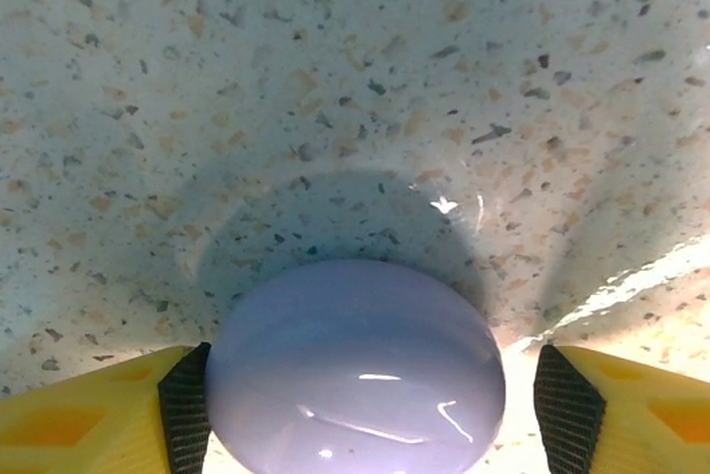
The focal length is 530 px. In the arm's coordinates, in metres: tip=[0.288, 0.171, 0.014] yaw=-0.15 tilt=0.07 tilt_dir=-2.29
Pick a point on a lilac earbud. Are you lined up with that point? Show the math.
Lilac earbud: at (357, 380)
Where the gripper would land: (374, 373)
Offset right in the image: about -0.001 m
Offset up in the image: about 0.013 m
Image right, in the arm's axes = (cos(yaw), sin(yaw)) = (cos(-0.15), sin(-0.15)) = (0.989, -0.149)
Image up, in the arm's axes = (-sin(yaw), cos(yaw)) = (0.149, 0.989)
Move = offset right * image right + offset up * image up = -0.001 * (0.989, -0.149) + 0.013 * (0.149, 0.989) = (0.001, 0.013) m
Goal = tip + move = (0.288, 0.171) + (0.001, 0.013) = (0.289, 0.184) m
Length of the move = sqrt(0.001^2 + 0.013^2) = 0.013 m
Lined up (within 0.02 m)? 0.013 < 0.02, so yes
